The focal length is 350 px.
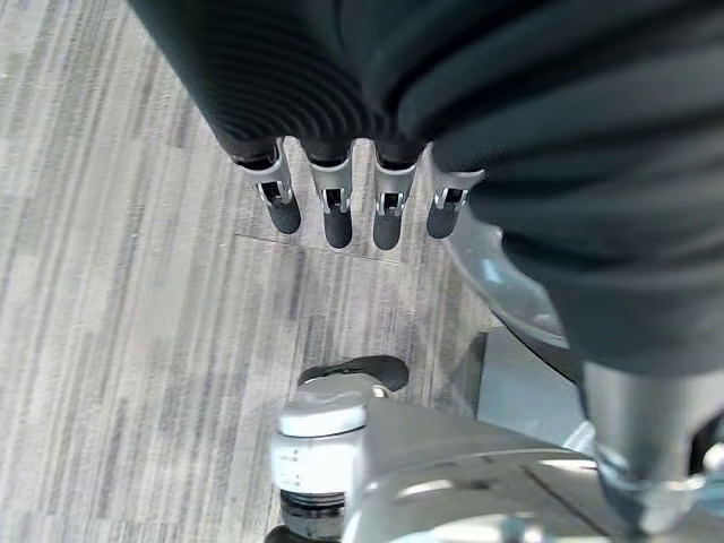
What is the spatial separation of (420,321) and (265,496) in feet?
1.164

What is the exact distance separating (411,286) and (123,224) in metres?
0.448

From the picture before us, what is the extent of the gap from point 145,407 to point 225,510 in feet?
0.624

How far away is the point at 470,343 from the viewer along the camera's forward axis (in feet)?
1.972

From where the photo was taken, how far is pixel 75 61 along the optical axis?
1.784ft

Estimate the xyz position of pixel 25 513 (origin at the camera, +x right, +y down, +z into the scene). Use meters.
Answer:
(-0.475, 0.306, 0.480)

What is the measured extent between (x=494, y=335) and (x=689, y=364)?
1.852ft

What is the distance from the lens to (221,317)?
539 mm

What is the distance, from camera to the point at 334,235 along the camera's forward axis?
19.5cm

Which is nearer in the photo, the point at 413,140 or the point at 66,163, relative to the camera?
the point at 413,140

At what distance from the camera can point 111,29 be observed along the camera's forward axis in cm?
55.9

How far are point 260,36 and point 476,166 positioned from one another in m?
0.047

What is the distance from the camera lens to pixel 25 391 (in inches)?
19.19

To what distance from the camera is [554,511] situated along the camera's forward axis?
0.118 meters

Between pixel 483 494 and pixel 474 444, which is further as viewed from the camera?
pixel 474 444

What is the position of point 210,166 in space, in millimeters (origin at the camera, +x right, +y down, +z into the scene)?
(-250, -196, 558)

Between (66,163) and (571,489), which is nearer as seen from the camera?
(571,489)

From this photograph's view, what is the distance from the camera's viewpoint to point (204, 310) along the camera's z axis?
53.5 centimetres

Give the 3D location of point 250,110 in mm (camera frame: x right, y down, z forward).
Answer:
(-28, -42, 82)

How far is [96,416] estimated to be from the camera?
1.642ft

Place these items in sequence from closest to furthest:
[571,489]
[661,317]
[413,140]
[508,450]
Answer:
[661,317] → [413,140] → [571,489] → [508,450]

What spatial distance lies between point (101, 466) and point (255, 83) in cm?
62.4

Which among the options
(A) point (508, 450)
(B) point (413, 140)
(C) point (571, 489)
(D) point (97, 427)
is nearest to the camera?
(B) point (413, 140)
